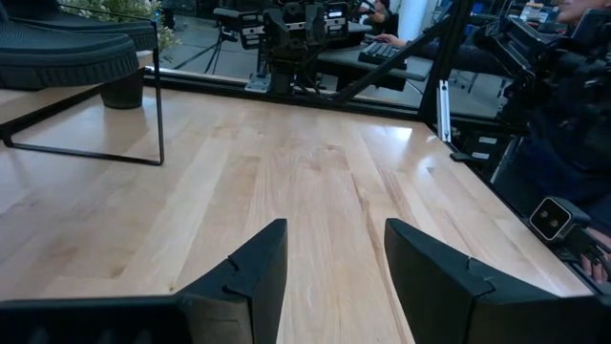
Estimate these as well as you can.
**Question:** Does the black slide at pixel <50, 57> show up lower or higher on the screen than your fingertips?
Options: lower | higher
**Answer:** higher

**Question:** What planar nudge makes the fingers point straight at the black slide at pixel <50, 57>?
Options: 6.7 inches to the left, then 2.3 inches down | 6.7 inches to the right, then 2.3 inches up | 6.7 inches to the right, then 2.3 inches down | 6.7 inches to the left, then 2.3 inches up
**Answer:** 6.7 inches to the left, then 2.3 inches up

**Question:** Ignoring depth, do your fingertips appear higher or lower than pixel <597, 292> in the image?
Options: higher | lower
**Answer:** higher

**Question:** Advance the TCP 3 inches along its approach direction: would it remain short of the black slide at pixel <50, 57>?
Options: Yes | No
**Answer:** Yes

